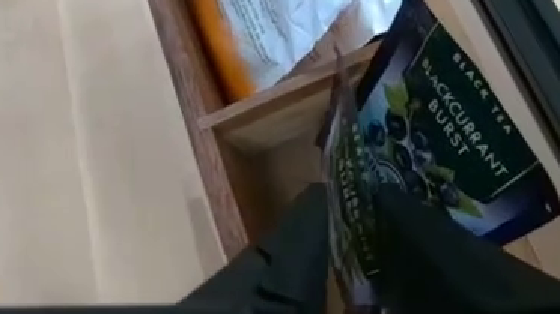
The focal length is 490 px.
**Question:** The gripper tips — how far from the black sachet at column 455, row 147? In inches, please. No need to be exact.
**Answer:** 1

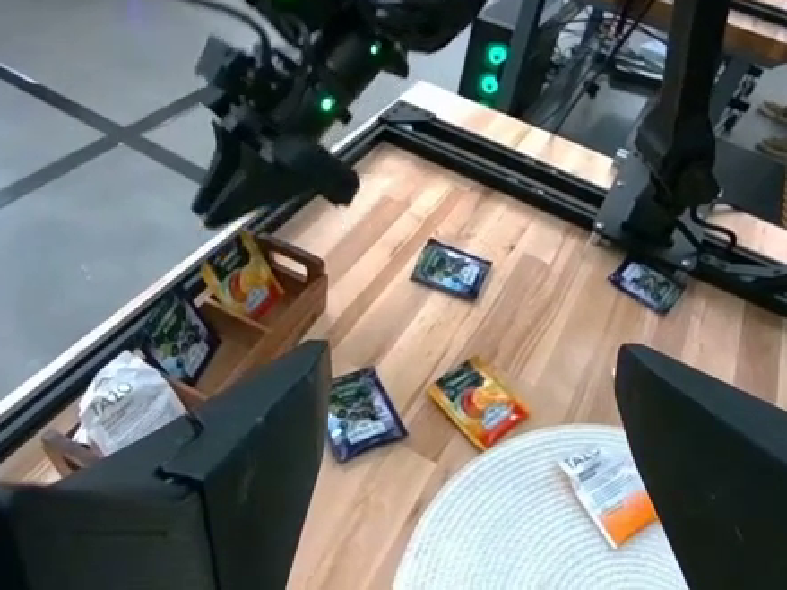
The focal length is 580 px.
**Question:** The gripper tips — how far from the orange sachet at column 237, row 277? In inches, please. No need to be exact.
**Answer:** 18

